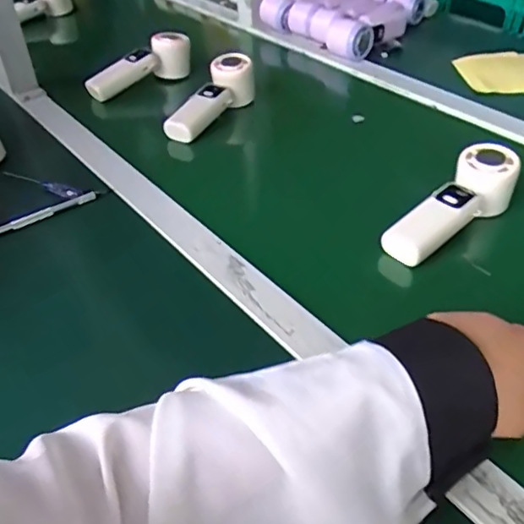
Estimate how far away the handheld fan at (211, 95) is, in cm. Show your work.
Edge pixels: (248, 56), (181, 142)
True size ≈ 14.6 cm
Apparent size = √((248 − 181)² + (142 − 56)²) = 109 px
Focal length ≈ 540 px
Depth = focal length × true size / apparent size = 540 × 14.6 / 109 = 72.3 cm
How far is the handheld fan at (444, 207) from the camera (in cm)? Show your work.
Edge pixels: (513, 150), (403, 264)
True size ≈ 15.2 cm
Apparent size = √((513 − 403)² + (264 − 150)²) = 158 px
Depth = focal length × true size / apparent size = 540 × 15.2 / 158 = 51.9 cm
